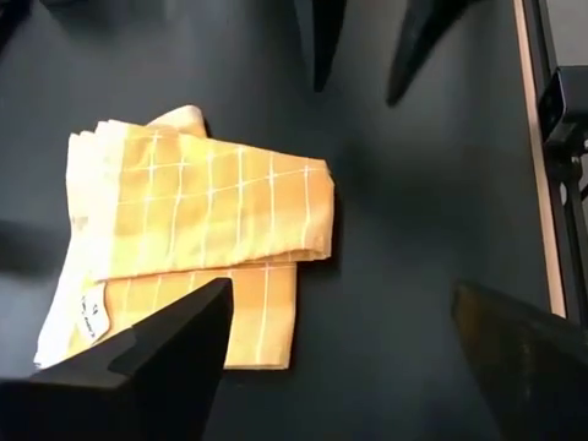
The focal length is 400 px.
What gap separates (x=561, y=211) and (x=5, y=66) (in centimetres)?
72.0

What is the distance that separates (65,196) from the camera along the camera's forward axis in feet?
1.421

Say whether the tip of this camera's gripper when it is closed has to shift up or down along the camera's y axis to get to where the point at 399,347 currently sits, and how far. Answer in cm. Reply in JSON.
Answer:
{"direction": "down", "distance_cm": 6.9}

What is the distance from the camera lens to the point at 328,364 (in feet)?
0.932

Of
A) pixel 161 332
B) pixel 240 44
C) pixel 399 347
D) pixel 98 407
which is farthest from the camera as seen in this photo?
pixel 240 44

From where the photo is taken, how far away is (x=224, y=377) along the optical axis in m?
0.301

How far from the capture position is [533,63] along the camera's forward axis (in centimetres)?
35.1

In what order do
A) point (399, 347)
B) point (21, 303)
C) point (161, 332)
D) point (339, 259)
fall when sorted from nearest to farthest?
point (161, 332)
point (399, 347)
point (339, 259)
point (21, 303)

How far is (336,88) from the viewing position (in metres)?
0.398

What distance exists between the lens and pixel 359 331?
288mm

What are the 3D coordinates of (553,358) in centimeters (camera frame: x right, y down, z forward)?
(4.5, 2.4, 6.6)

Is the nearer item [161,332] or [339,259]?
[161,332]

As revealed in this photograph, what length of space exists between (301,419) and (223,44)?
412 mm

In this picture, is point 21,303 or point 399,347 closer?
point 399,347

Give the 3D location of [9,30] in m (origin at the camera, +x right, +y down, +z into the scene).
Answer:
(-0.444, -0.297, 0.631)

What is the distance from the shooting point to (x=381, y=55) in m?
0.401

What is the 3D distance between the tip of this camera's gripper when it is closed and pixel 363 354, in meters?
0.191

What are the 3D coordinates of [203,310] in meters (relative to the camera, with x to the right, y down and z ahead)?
(-0.019, 0.019, 0.084)

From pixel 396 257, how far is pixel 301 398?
0.125m

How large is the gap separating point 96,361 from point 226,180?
0.995ft

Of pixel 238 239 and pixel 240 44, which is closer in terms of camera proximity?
pixel 238 239

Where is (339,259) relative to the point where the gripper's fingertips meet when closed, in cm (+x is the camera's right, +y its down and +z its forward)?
(2.3, 1.1, 20.8)

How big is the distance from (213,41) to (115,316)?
33.7cm

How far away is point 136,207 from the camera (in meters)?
0.371

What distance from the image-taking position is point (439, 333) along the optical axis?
0.273m

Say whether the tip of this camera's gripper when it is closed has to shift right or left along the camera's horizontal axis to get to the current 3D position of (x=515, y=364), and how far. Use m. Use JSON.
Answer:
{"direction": "right", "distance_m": 0.030}

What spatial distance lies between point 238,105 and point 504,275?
0.301 metres
